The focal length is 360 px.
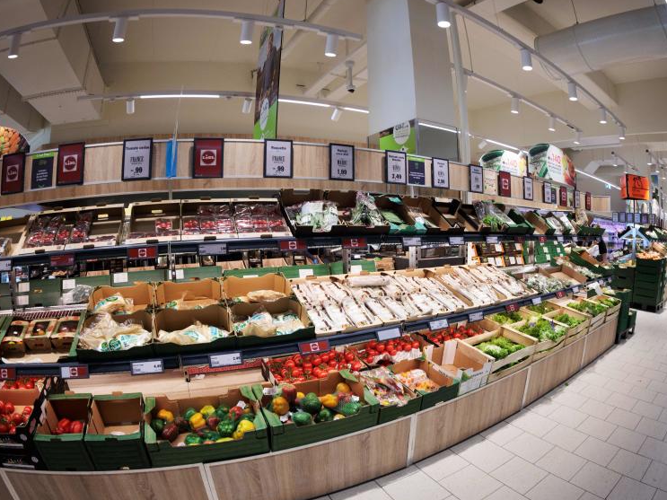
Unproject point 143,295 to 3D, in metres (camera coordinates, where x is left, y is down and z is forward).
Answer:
(1.37, 0.34, 2.71)

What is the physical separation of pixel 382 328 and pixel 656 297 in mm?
9243

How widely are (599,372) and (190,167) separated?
17.4 ft

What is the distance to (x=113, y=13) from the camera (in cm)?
422

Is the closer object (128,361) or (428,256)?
(128,361)

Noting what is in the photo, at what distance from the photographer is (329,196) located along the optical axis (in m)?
3.00

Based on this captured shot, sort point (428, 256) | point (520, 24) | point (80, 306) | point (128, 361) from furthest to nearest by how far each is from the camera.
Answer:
point (520, 24) → point (428, 256) → point (80, 306) → point (128, 361)

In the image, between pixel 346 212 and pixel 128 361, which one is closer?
pixel 128 361

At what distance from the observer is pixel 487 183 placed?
13.5 ft

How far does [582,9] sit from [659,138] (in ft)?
21.2

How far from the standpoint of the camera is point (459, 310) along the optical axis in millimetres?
3069

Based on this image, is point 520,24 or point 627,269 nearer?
point 520,24

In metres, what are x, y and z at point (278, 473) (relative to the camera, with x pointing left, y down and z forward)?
(0.33, 1.39, 2.23)

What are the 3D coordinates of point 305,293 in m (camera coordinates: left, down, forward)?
(0.21, 0.35, 2.90)

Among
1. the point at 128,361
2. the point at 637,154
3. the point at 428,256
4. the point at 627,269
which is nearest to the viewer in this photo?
the point at 128,361

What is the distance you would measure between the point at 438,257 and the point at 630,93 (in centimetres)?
892

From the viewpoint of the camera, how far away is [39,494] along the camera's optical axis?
217cm

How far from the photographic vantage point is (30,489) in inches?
85.5

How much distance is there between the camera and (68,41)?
19.9 ft

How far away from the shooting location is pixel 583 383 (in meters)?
4.14

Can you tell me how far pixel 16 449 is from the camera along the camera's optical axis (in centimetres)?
211

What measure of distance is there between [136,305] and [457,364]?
9.05 feet

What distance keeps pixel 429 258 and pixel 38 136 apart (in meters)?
10.7
